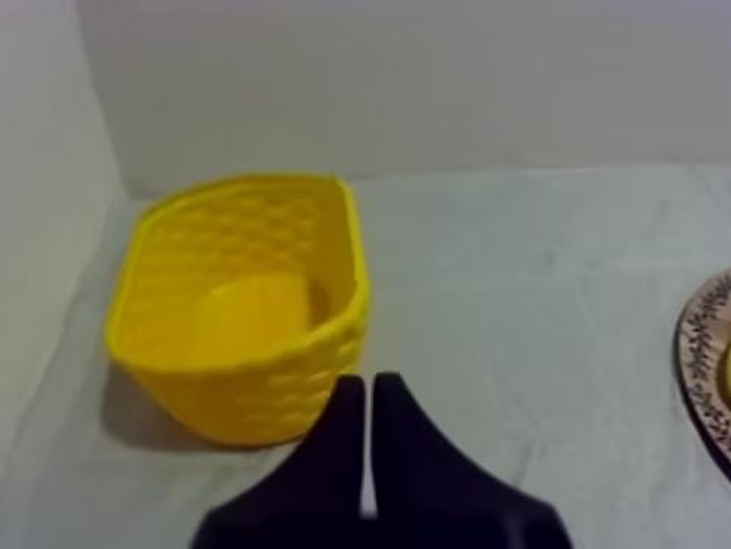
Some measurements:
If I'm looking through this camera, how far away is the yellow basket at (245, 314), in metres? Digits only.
0.534
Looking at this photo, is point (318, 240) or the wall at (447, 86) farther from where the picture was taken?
wall at (447, 86)
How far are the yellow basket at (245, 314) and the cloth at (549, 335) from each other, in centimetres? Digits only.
28.4
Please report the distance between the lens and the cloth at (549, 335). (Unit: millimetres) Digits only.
486
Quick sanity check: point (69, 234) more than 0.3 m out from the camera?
yep
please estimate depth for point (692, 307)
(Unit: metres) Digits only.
0.479
